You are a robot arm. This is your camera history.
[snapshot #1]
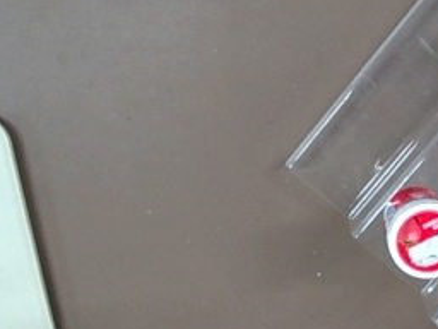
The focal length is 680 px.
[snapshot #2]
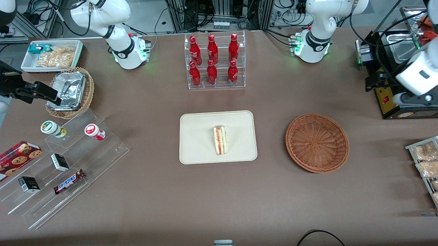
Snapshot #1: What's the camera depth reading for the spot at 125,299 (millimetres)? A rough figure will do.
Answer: ~649 millimeters
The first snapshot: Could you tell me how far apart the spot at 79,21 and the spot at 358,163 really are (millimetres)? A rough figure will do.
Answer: ~270 millimeters
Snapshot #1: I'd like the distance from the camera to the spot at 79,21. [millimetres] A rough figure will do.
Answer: ~621 millimeters
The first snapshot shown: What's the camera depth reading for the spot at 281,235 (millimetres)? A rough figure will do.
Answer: ~613 millimeters
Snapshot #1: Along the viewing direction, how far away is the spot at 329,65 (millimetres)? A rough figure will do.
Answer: ~585 millimeters
